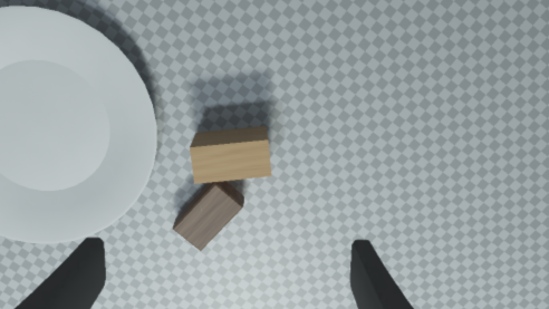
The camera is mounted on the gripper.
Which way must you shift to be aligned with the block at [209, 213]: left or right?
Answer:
left
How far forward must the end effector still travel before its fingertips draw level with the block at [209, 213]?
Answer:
about 278 mm
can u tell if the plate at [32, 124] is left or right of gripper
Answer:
left
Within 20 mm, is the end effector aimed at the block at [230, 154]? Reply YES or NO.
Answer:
NO
